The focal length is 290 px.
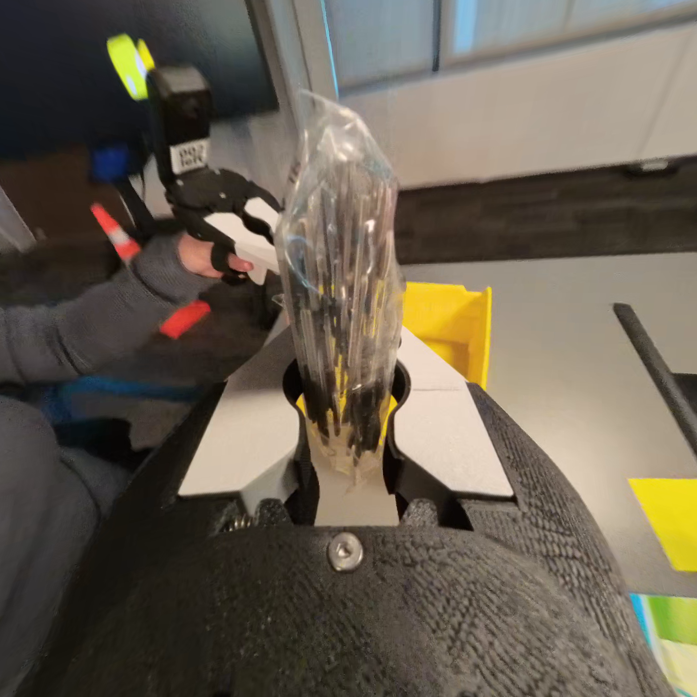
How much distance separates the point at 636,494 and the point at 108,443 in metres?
0.70

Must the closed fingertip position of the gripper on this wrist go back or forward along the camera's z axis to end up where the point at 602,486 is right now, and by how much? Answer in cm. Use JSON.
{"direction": "forward", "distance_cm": 15.6}

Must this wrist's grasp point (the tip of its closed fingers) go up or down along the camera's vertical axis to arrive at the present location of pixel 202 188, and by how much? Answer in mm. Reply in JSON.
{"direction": "up", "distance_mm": 140}

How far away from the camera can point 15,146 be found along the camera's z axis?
53.31 inches

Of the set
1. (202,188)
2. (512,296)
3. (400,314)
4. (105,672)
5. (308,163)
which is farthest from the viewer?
(512,296)

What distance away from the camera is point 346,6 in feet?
6.19

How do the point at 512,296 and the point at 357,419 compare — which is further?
the point at 512,296

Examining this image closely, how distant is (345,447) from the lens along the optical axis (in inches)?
4.09

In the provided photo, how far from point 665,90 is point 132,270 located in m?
3.11

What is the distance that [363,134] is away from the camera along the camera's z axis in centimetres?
6.3

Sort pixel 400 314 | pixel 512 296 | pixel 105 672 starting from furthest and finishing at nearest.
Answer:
pixel 512 296
pixel 400 314
pixel 105 672

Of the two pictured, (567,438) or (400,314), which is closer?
(400,314)

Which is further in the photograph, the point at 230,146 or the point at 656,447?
the point at 230,146

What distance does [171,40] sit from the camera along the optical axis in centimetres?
98.9

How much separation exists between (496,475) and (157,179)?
11.700 feet

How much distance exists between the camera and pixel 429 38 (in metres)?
1.92

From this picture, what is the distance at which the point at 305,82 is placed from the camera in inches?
81.90

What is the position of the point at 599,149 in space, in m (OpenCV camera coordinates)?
(1.800, -1.428, 2.100)

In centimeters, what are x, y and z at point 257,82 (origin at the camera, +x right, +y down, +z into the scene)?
(-31.8, -93.2, 102.5)

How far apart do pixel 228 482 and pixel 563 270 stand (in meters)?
0.66

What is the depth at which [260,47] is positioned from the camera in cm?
96.3

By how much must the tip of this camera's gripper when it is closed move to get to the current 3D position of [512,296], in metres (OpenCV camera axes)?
(0.292, -0.079, 0.368)

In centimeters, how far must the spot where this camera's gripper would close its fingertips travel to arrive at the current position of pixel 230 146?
301.0

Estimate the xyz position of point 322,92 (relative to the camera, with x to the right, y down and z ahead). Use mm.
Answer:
(-193, -1905, 2178)

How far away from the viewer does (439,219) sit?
7.100ft

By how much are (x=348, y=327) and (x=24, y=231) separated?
494.6cm

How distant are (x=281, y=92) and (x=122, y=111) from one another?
128.0cm
